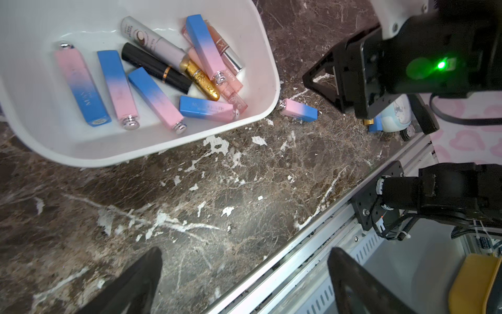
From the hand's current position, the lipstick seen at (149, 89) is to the left.
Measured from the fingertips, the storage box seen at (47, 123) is 7.9 inches away.
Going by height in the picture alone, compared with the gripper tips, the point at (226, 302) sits lower.
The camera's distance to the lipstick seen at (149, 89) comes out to 7.9 inches.
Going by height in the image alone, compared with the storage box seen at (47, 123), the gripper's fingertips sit lower.
